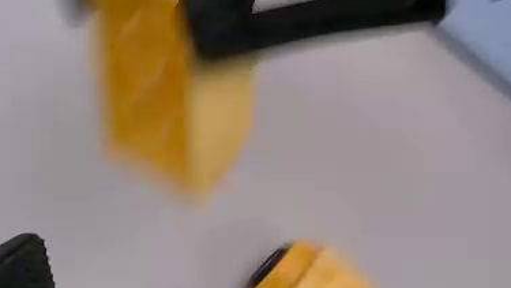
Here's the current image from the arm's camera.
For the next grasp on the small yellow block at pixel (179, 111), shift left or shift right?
left
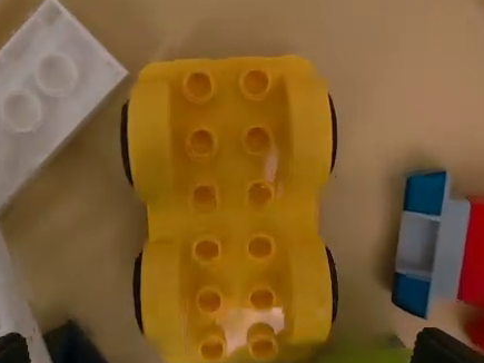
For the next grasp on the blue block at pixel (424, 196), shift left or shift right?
right
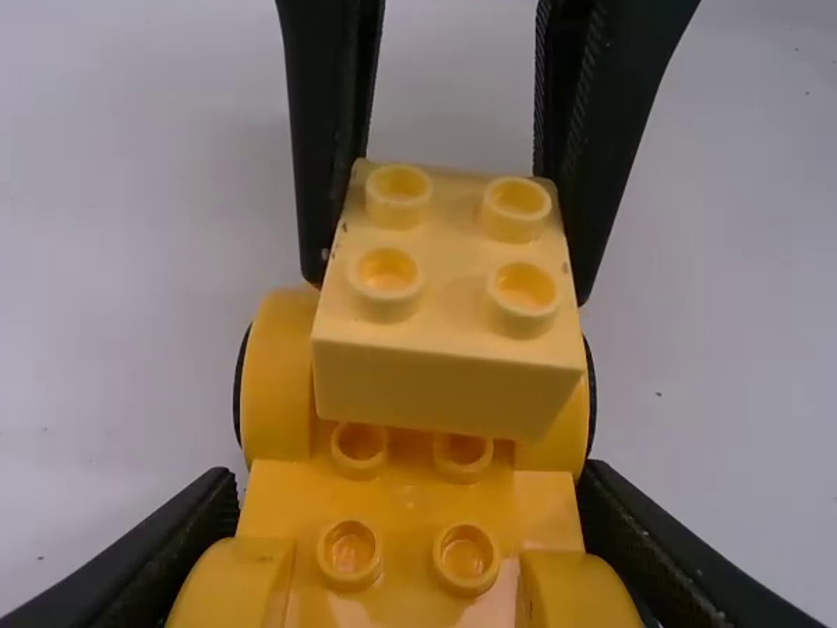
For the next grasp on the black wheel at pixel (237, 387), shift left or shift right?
left
